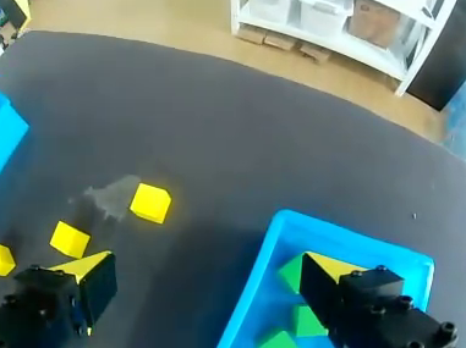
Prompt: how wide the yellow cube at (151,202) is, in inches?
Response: About 1.4 in.

